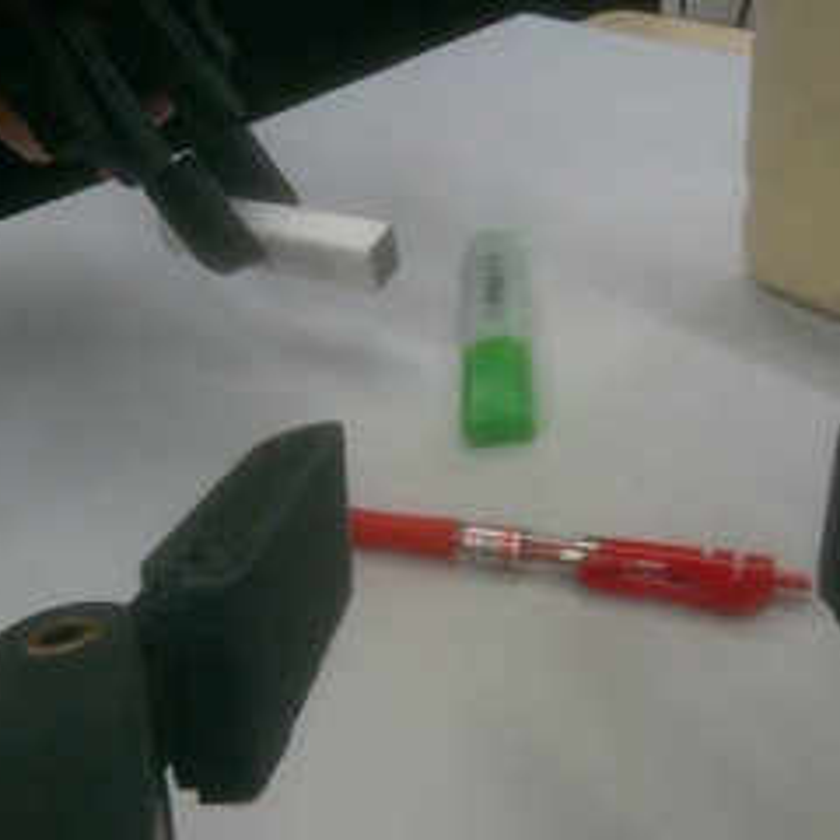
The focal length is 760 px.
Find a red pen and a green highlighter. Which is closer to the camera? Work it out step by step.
Red pen: at (722, 582), depth ≈ 19.1 cm
Green highlighter: at (498, 425), depth ≈ 24.5 cm
Comparison: 19.1 < 24.5
Answer: red pen
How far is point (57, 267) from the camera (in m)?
0.387
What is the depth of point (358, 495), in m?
0.244
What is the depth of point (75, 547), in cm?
24.4
